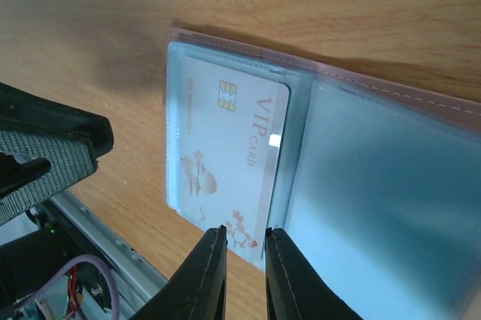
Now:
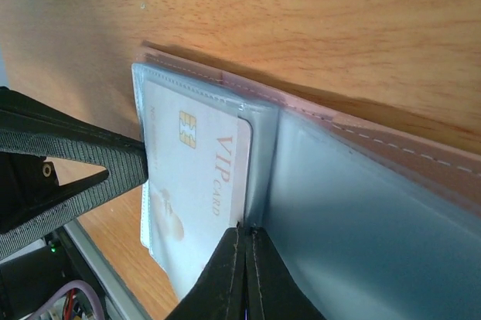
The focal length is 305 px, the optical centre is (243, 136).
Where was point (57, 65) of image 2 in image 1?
[63, 46]
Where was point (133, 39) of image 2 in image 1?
[162, 19]
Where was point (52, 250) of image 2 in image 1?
[52, 230]
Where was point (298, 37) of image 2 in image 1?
[328, 16]
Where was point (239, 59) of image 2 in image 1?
[274, 34]
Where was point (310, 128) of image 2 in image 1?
[339, 84]
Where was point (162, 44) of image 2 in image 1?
[195, 23]
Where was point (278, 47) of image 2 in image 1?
[310, 24]
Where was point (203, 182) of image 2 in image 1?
[242, 135]
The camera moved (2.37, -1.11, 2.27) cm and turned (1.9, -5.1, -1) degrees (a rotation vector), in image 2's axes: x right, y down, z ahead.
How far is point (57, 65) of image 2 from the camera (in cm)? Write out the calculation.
Same point in image 1: (63, 46)
Lens distortion: small
Corrected for the turn = (63, 46) rotated by (-1.9, 5.1, 1) degrees = (101, 58)
Disparity in x = 101 - 57 = 44 px
Pixels from centre = 101 - 243 = -142 px
Depth = (focal length * move right - pixels from centre * move ahead) / disparity = (305 * 2.37 - (-142) * 2.27) / 44 = (722.85 - (-322.34)) / 44 = 1045.19 / 44 = 23.8 cm
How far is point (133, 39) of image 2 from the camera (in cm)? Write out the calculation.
Same point in image 1: (162, 19)
Lens distortion: small
Corrected for the turn = (162, 19) rotated by (-1.9, 5.1, 1) degrees = (193, 31)
Disparity in x = 193 - 133 = 60 px
Pixels from centre = 193 - 243 = -50 px
Depth = (focal length * move right - pixels from centre * move ahead) / disparity = (305 * 2.37 - (-50) * 2.27) / 60 = (722.85 - (-113.5)) / 60 = 836.35 / 60 = 13.9 cm
